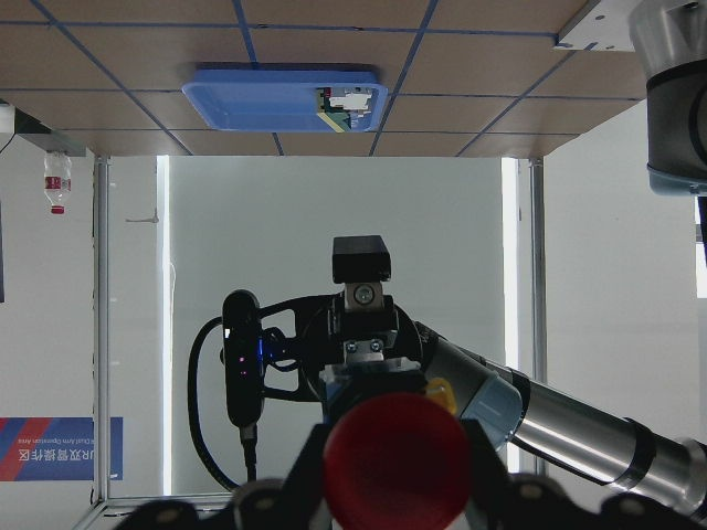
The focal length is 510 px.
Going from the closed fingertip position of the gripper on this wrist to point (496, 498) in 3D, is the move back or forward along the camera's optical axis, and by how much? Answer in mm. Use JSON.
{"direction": "back", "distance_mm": 44}

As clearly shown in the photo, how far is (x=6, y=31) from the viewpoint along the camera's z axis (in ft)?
2.20

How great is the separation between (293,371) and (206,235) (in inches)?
83.92

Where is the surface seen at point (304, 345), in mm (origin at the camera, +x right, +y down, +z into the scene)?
(-33, 52, 331)

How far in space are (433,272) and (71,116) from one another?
1698 mm

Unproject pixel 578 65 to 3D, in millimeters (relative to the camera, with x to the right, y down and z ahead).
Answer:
(356, -320, 822)

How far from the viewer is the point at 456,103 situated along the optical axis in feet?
3.23

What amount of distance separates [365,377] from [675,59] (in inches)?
22.90

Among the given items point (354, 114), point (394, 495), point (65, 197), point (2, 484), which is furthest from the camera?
point (2, 484)

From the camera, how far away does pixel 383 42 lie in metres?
0.73

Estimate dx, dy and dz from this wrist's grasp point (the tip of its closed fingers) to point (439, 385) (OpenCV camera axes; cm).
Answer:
(2.9, 0.2, 9.3)

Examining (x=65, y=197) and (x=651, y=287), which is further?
(x=651, y=287)

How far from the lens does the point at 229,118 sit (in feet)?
3.33

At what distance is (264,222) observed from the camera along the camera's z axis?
7.815ft

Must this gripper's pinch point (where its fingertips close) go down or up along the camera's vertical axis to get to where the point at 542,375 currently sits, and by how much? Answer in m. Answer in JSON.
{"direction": "down", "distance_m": 0.253}

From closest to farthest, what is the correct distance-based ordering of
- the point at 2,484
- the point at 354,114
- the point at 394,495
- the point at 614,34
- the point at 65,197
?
1. the point at 394,495
2. the point at 614,34
3. the point at 354,114
4. the point at 65,197
5. the point at 2,484

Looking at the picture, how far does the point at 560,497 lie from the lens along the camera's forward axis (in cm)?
11.0

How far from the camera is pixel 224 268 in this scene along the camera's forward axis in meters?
2.38

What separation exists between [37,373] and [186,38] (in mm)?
2128

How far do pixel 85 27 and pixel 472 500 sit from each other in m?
0.76

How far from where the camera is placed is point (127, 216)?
234.4 cm

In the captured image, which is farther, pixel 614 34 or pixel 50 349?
pixel 50 349

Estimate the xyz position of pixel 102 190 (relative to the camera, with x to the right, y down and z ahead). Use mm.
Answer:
(-644, -189, 1302)

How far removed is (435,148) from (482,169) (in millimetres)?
1151

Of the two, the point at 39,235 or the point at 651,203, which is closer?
the point at 39,235

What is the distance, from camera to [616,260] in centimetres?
246.3

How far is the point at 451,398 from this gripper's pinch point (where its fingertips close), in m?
0.14
